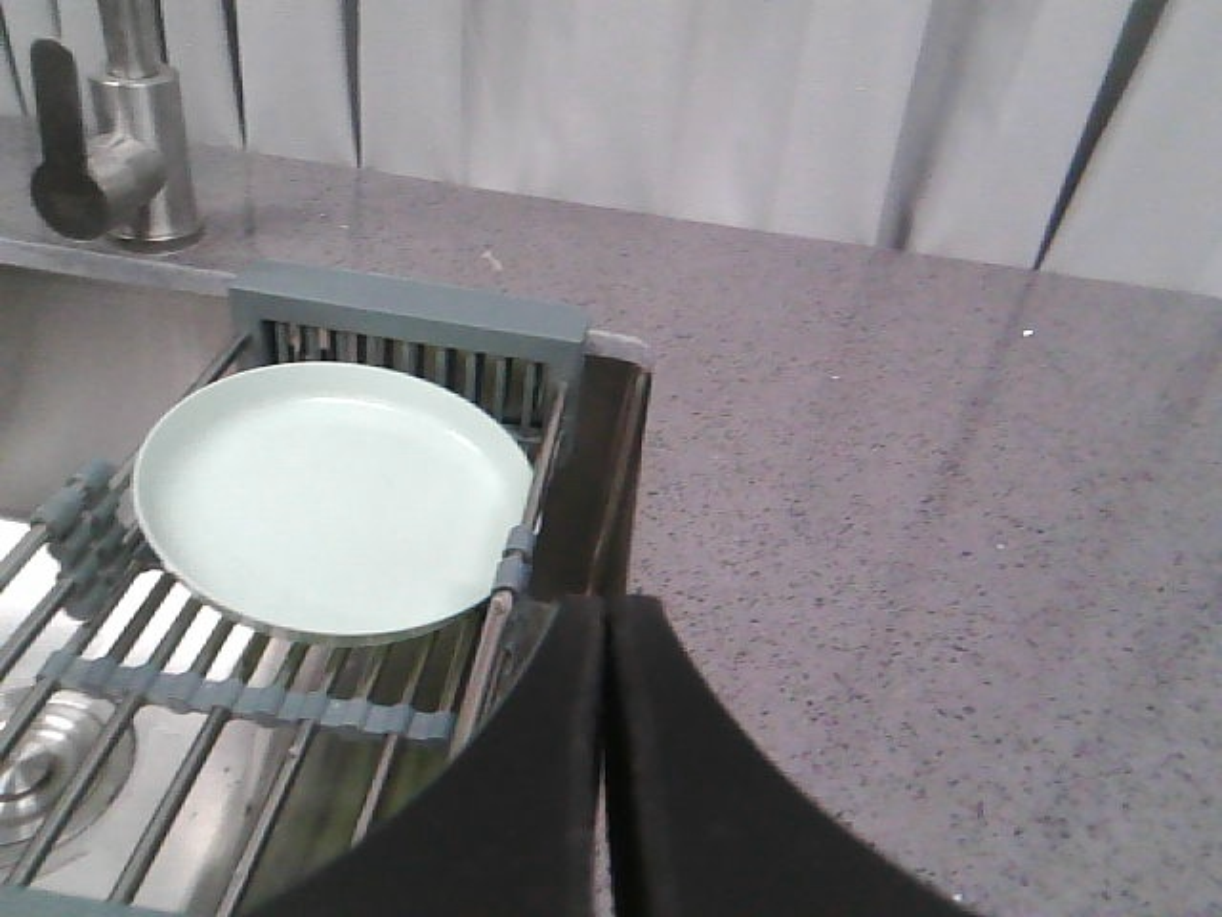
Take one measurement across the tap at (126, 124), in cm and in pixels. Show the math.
True span ≈ 7.7 cm
Edge pixels: (41, 138), (183, 116)
Apparent span = √((183 − 41)² + (138 − 116)²) = 144 px
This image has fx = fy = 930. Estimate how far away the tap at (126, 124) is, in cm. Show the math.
Depth = focal length × true span ÷ apparent span = 930 × 7.7 ÷ 144 = 49.7 cm
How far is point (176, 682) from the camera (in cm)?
38.7
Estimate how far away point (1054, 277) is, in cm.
63.7
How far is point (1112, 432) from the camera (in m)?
0.489
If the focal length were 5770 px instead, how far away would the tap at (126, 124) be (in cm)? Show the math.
Depth = focal length × true span ÷ apparent span = 5770 × 7.7 ÷ 144 = 308.5 cm
